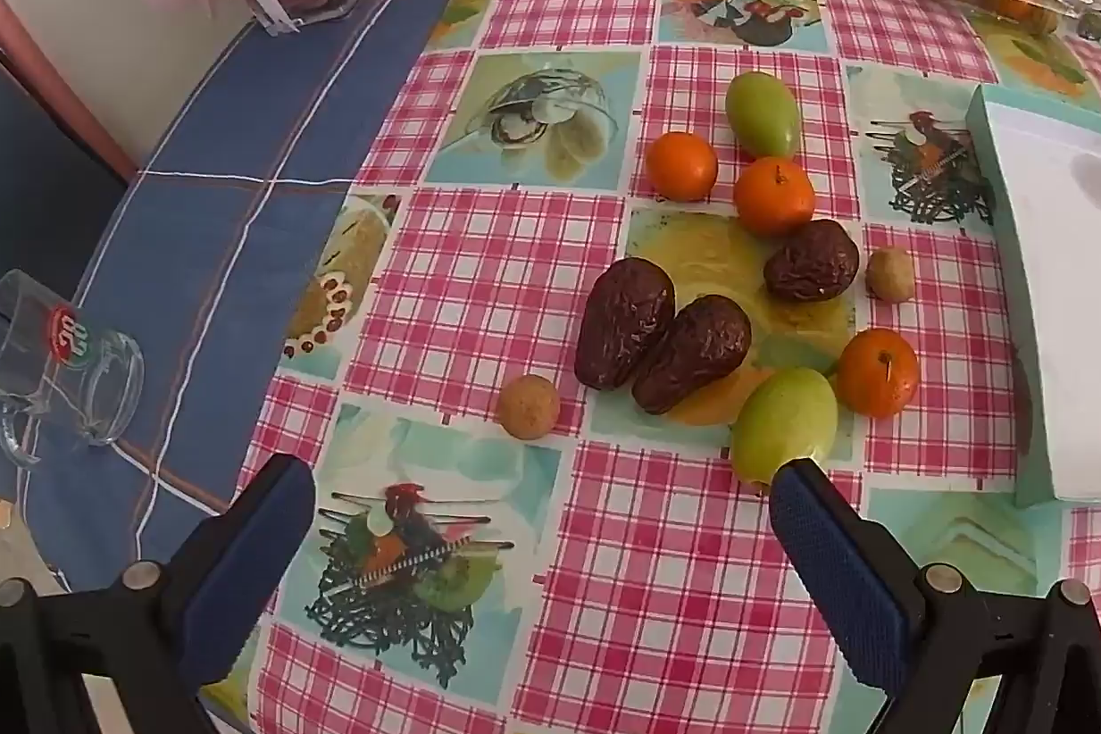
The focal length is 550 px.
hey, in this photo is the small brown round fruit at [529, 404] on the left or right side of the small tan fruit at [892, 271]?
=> left
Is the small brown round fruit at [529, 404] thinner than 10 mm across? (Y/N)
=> N
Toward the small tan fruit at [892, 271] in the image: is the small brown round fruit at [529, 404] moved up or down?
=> up
